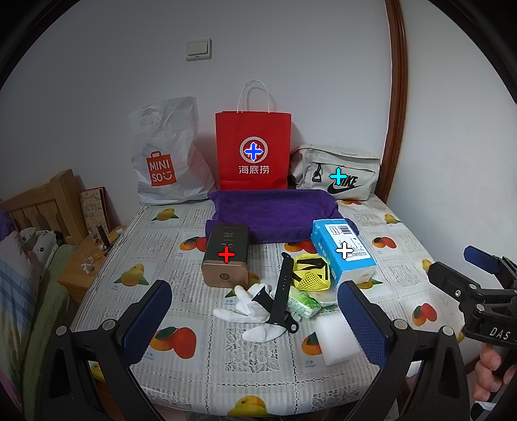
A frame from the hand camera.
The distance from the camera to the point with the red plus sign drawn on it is 34 centimetres.
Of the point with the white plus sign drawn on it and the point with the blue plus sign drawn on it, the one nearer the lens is the point with the white plus sign drawn on it.
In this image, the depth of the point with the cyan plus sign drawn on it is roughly 62 centimetres.
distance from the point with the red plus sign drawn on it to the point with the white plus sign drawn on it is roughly 23 centimetres
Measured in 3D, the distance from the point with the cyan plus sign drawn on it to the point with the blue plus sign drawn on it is 29 centimetres.
